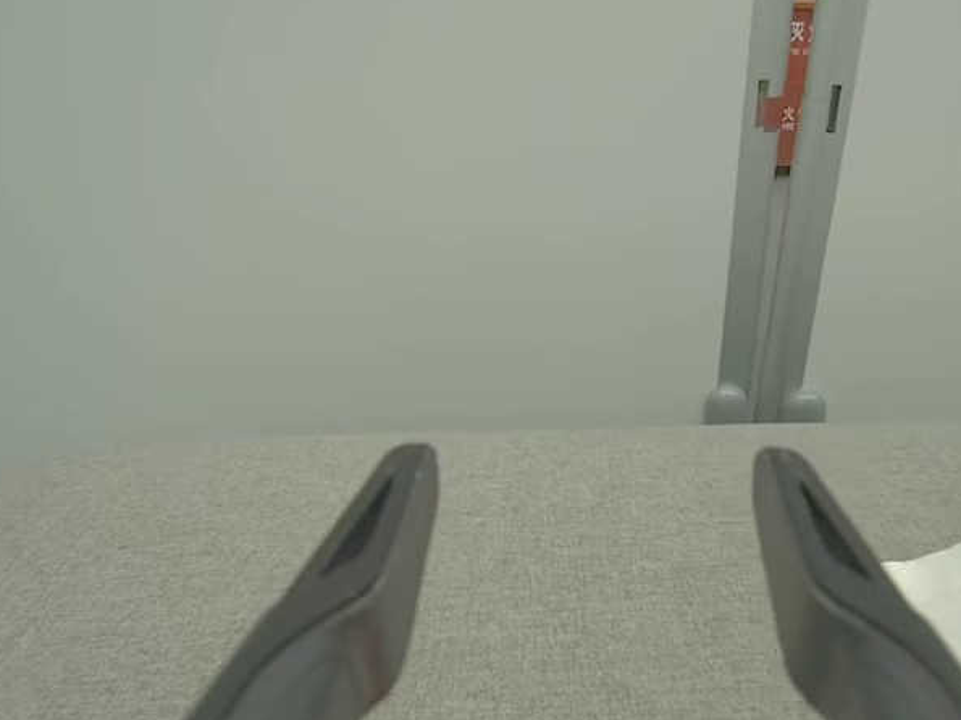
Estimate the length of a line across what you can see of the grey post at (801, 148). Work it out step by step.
Physical span ≈ 8.1 cm
Edges: (741, 141), (843, 153)
Span in the image = √((843 - 741)² + (153 - 141)²) = 103 px
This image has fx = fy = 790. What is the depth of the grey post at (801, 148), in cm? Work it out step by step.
Depth = focal length × physical span / span in the image = 790 × 8.1 / 103 = 62.1 cm
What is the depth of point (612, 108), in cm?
60.8
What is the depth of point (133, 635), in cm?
27.0
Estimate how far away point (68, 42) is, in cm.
56.5
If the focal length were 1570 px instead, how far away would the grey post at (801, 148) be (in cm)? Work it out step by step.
Depth = focal length × physical span / span in the image = 1570 × 8.1 / 103 = 123.5 cm
